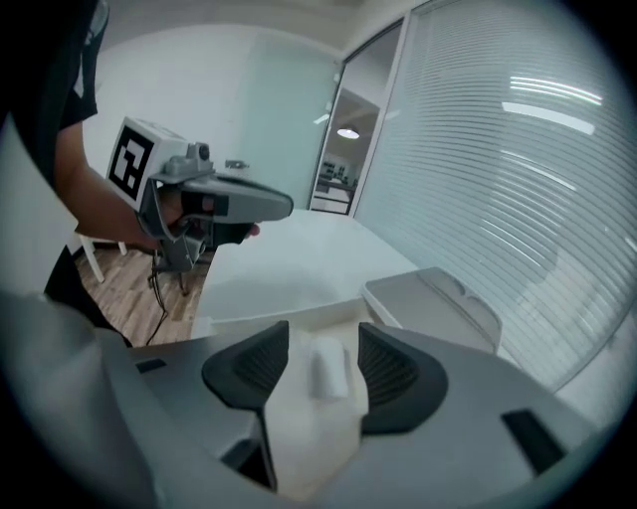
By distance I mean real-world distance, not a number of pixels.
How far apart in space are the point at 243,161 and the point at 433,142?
1.415 meters

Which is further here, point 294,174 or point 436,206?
point 294,174

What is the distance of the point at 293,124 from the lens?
1.133 meters

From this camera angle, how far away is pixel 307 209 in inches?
65.65

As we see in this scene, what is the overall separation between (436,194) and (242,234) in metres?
0.570

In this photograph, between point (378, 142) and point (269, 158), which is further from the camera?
point (269, 158)

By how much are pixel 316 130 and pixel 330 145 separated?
1301 mm

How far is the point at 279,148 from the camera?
1.219 metres

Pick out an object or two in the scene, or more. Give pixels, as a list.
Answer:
- open white box (290, 315)

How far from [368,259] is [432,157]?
43.8 cm

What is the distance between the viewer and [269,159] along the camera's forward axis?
124.5 centimetres

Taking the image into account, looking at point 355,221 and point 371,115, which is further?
point 371,115

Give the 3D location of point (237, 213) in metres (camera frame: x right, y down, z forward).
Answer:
(-0.077, -0.034, 0.126)

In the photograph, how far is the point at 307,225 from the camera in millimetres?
566

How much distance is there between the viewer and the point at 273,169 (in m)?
1.312

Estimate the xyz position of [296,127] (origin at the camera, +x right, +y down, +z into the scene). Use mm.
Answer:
(-231, -1139, 1157)

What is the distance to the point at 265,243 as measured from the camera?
1.257 feet

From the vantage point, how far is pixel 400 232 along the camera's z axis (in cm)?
56.3
